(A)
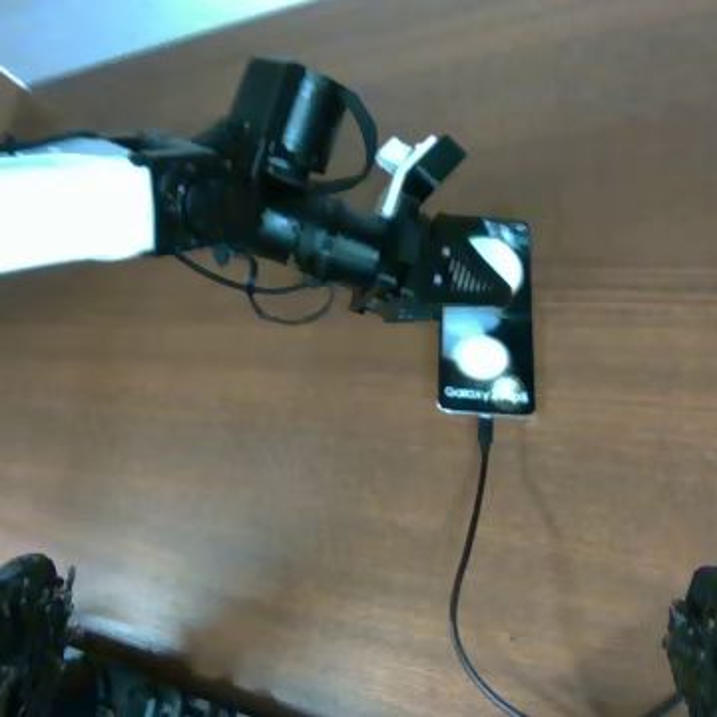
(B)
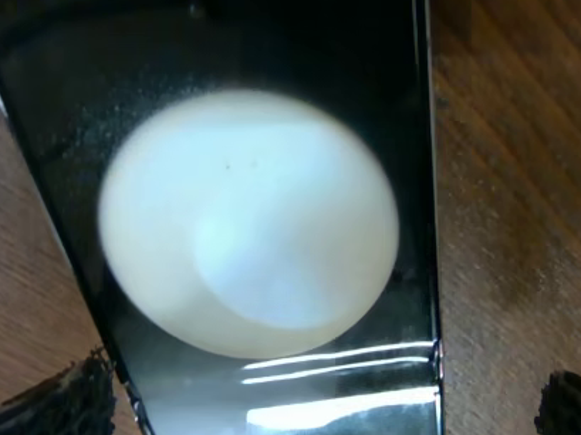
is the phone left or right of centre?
left
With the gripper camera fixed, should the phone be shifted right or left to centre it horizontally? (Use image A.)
left
